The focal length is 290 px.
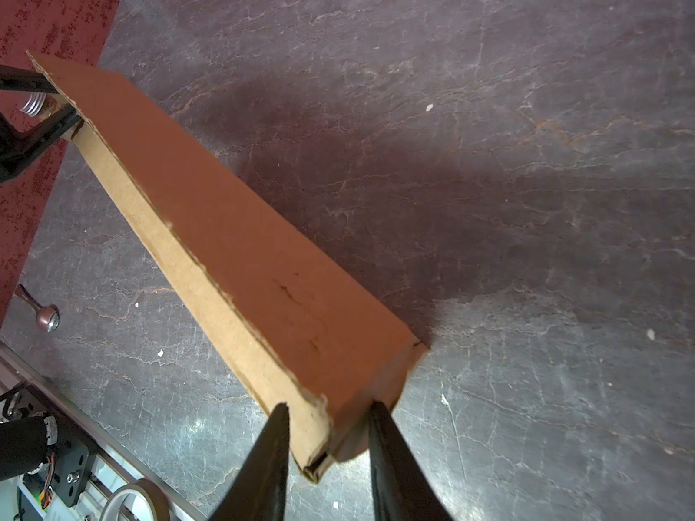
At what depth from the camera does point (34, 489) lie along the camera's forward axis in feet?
1.211

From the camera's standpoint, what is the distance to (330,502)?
0.254 meters

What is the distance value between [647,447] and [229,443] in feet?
1.078

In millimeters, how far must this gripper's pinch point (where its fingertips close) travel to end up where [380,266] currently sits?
191

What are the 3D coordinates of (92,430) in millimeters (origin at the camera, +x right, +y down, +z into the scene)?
(-335, 210, 363)

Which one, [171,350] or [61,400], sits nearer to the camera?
[171,350]

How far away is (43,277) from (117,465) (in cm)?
34.2

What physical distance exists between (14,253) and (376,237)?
72.3 cm

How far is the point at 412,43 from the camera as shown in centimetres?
30.7

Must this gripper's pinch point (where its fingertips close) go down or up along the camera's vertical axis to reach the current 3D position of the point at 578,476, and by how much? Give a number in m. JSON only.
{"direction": "down", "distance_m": 0.085}

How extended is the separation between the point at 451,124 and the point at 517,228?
0.107 m

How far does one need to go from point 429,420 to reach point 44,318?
57.6cm

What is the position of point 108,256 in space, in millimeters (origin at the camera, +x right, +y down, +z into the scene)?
(-362, -6, 414)

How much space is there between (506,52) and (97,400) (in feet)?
1.975

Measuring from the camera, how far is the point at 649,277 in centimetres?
21.5

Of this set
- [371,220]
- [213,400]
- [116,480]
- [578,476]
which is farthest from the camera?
[116,480]

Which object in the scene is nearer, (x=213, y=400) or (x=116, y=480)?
(x=213, y=400)

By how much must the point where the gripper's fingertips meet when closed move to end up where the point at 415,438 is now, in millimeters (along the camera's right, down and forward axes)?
(62, 85, 148)

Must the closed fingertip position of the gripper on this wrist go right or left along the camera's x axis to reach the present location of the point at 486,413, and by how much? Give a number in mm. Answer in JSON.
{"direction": "right", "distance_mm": 112}

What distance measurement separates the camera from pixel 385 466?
0.071m

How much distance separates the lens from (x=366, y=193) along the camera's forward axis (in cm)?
29.4

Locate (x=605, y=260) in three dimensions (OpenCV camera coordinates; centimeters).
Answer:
(18.3, 0.0, 22.4)

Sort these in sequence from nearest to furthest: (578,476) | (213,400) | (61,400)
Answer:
1. (578,476)
2. (213,400)
3. (61,400)

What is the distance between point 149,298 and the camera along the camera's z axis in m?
0.370

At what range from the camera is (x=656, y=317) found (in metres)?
0.211

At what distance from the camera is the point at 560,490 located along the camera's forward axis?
0.211 meters
